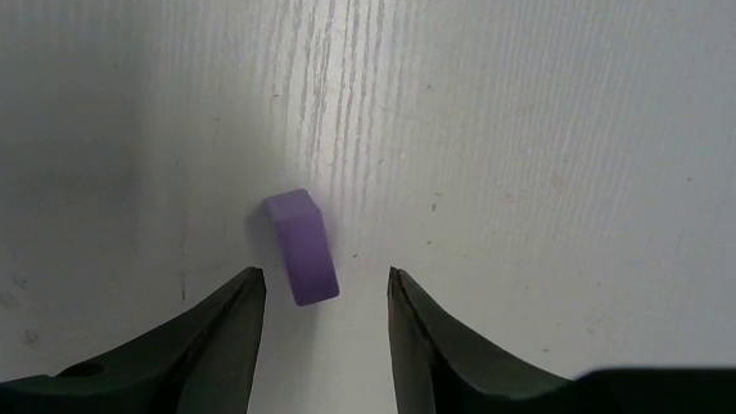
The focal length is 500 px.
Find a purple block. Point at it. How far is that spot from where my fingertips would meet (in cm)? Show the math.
Where the fingertips would meet: at (324, 281), depth ≈ 14.9 cm
Purple block: at (296, 214), depth ≈ 15.3 cm
Ahead = object depth - fingertip depth = 15.3 - 14.9 = 0.4 cm
Right of the fingertips ≈ -0.9 cm
Down from the fingertips ≈ -2.0 cm
Distance = √(ahead² + right² + down²) = √(0.4² + (-0.9)² + (-2.0)²) = 2.2 cm
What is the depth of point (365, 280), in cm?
19.4
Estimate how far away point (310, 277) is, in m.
0.156
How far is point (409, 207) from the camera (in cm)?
19.0
